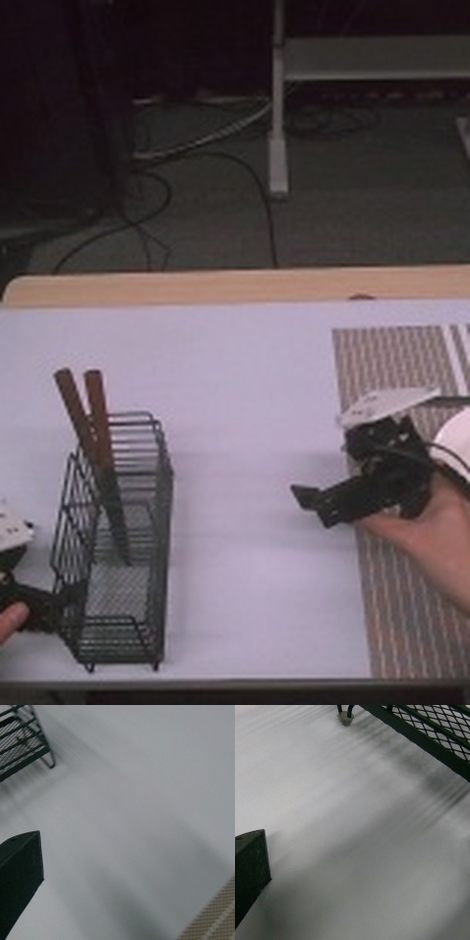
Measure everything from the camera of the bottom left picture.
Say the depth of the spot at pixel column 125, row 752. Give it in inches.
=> Approx. 9.7in
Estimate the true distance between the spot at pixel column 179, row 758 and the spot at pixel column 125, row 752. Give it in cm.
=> Approx. 6.2cm
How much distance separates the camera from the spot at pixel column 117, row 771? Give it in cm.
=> Approx. 23.5cm
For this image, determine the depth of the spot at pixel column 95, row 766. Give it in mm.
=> Approx. 242mm
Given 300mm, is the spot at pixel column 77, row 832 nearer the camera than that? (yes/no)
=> Yes
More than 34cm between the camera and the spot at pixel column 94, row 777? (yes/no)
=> No
